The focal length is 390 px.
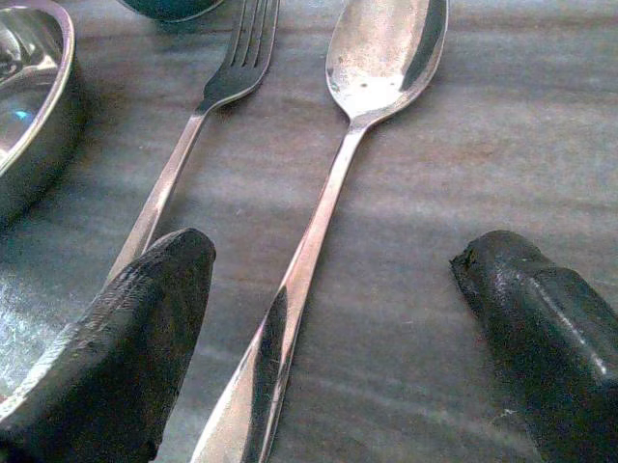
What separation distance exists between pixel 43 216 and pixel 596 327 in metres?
0.180

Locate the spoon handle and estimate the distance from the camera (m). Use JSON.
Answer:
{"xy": [309, 260], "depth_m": 0.113}

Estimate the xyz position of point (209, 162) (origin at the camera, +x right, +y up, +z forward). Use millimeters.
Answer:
(-37, 24, 143)

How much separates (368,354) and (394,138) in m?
0.068

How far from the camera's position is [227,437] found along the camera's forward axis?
10.1cm

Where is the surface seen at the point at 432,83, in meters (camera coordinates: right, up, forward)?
(0.042, 0.049, 0.131)

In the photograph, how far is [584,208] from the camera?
0.101 meters

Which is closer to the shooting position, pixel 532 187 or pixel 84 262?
pixel 532 187

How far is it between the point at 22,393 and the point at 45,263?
11.4cm

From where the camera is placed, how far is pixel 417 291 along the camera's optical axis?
10.4 cm

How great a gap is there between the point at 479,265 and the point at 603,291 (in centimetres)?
3.1

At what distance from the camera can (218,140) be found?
0.482 ft

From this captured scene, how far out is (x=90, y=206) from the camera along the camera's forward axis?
150 mm

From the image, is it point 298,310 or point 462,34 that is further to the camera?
point 462,34

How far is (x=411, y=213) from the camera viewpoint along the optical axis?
0.114m

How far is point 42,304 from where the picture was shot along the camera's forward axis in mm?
138

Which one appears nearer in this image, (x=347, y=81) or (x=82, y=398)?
(x=82, y=398)

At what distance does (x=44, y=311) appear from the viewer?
136 mm
